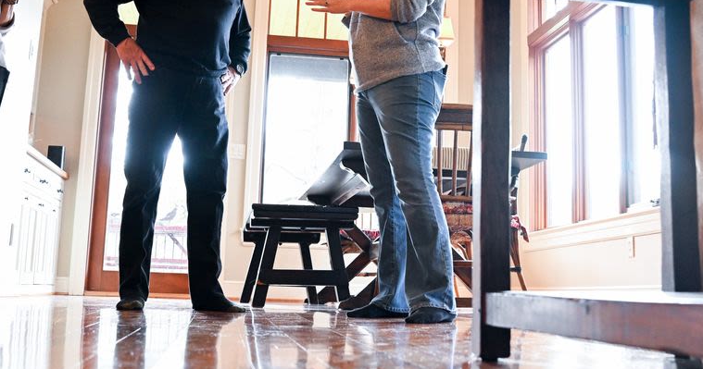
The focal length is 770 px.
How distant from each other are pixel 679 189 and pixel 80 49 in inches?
217

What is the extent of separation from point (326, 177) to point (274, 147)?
2886 millimetres

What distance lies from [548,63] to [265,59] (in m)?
2.31

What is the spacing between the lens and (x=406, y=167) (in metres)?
1.91

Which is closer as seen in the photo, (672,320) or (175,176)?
(672,320)

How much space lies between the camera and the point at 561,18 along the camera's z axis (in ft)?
19.1

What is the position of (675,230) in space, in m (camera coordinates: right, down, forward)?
(0.49, 0.07, 1.17)

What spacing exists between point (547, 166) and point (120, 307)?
4.63 m

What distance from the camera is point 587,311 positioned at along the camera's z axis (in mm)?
740

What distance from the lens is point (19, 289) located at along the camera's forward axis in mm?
4440

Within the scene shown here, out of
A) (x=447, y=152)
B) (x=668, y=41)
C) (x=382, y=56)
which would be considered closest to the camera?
(x=668, y=41)

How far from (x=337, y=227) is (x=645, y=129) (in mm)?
2334

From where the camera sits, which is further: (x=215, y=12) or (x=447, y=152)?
(x=447, y=152)

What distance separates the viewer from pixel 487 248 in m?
1.02

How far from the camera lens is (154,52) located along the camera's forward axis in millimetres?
2265

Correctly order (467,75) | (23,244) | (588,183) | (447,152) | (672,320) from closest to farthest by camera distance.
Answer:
1. (672,320)
2. (447,152)
3. (23,244)
4. (588,183)
5. (467,75)

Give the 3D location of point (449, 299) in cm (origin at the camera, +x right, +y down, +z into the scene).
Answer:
(25, 29, 193)

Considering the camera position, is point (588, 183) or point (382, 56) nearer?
point (382, 56)

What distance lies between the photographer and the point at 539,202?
6087 mm

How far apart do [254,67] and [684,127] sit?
5.16 m

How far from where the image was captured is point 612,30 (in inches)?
199

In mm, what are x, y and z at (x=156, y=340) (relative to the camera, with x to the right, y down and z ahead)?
(-285, 229, 1123)

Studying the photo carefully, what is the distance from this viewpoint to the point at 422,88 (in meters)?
1.97
